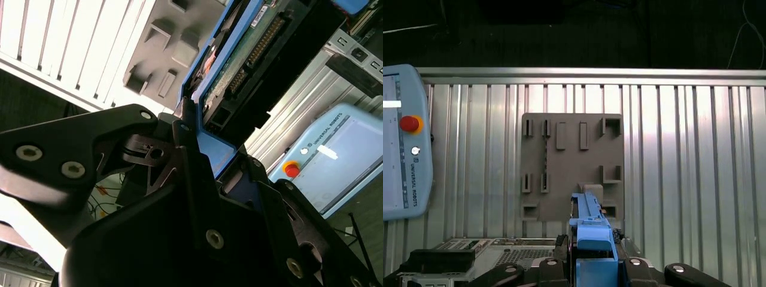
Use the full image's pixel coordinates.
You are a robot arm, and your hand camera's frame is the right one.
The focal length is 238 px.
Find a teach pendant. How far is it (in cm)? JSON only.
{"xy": [401, 144], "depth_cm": 44.4}
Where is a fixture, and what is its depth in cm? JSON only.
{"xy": [571, 162], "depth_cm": 47.7}
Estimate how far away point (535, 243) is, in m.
0.440
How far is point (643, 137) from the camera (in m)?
0.495
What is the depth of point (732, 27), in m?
1.366
